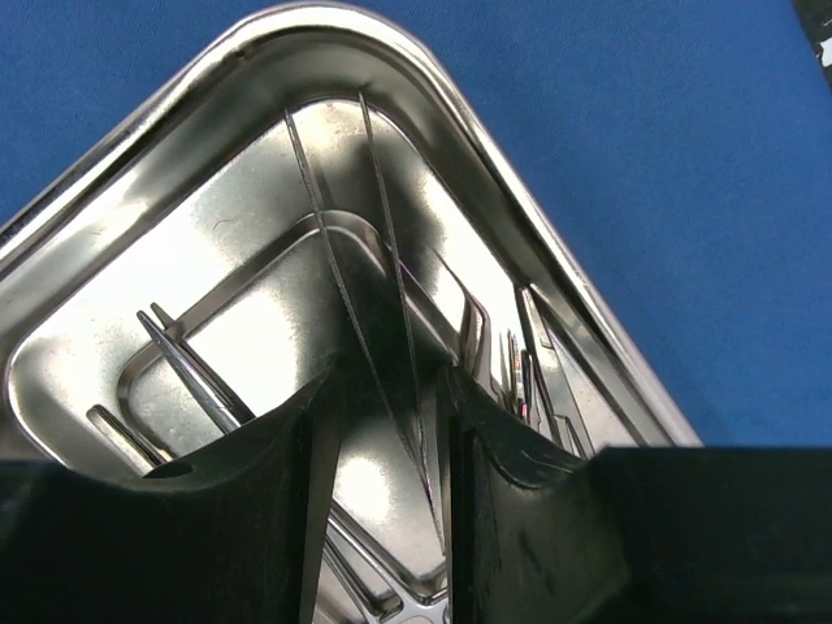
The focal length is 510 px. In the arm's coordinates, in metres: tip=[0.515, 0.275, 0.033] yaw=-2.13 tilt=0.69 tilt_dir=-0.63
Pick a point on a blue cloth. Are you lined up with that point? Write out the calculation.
Blue cloth: at (666, 126)
Going straight down, the gripper lands at: (388, 367)
Error right in the picture ≈ 0.079 m
Error up in the picture ≈ 0.071 m
Picture right, in the arm's axes = (cos(yaw), sin(yaw)) = (cos(-2.13), sin(-2.13)) = (-0.531, -0.848)
Picture up, in the arm's axes = (-sin(yaw), cos(yaw)) = (0.848, -0.531)
Move = error right × picture right + error up × picture up = 0.079 × (-0.531, -0.848) + 0.071 × (0.848, -0.531) = (0.018, -0.105) m
Target = tip + move = (0.515, 0.275) + (0.018, -0.105) = (0.533, 0.170) m
Length of the move = √(0.018² + (-0.105)²) = 0.107 m
Lined up (within 0.02 m)? 0.107 ≥ 0.02, so no
